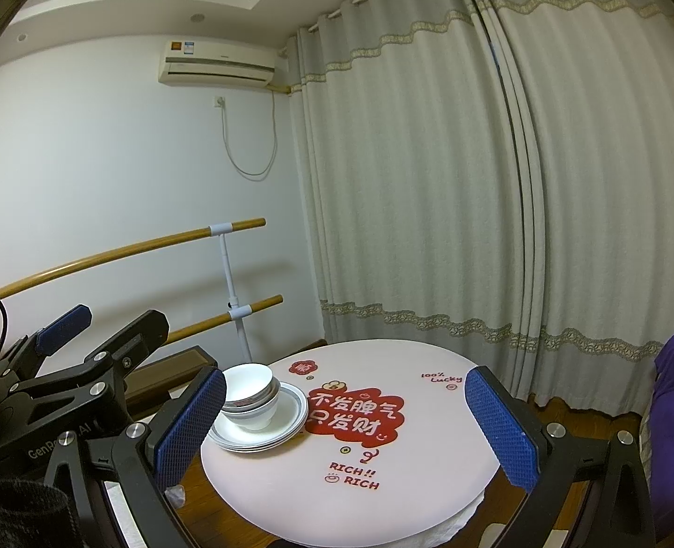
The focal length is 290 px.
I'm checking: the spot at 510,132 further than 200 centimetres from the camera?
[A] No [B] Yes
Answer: [A] No
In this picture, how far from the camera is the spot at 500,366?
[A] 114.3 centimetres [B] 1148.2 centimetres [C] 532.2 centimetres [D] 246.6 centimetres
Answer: [A] 114.3 centimetres
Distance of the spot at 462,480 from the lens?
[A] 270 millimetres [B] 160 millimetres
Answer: [A] 270 millimetres
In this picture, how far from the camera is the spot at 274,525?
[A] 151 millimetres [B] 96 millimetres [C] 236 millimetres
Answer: [C] 236 millimetres
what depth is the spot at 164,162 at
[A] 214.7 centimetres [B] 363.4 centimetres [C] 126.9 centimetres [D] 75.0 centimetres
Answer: [C] 126.9 centimetres
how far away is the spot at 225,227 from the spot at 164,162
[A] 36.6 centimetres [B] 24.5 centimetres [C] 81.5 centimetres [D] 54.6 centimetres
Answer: [D] 54.6 centimetres
